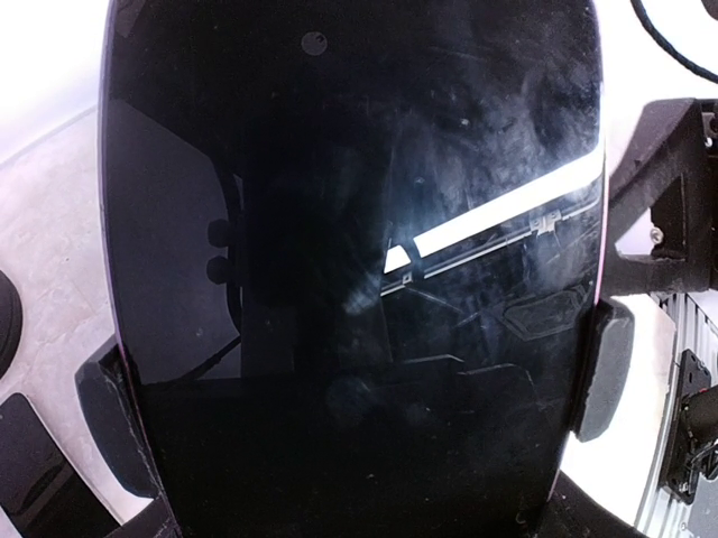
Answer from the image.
From where the picture was taken, the spot at pixel (x=399, y=26) is about 4 cm away.
From the look of it, the spot at pixel (x=192, y=148) is 5 cm from the camera.
Relative to the camera, the spot at pixel (x=589, y=444) sits at a depth of 30 cm.
Of the spot at pixel (x=376, y=133) and the spot at pixel (x=628, y=387), the lower depth value goes to the spot at pixel (x=376, y=133).
From the lens, the spot at pixel (x=154, y=478) is about 6 cm away.
Looking through the camera, the spot at pixel (x=523, y=201) is about 5 cm away.
The vector from the spot at pixel (x=192, y=148) to the spot at pixel (x=523, y=201) has a length of 4 cm.
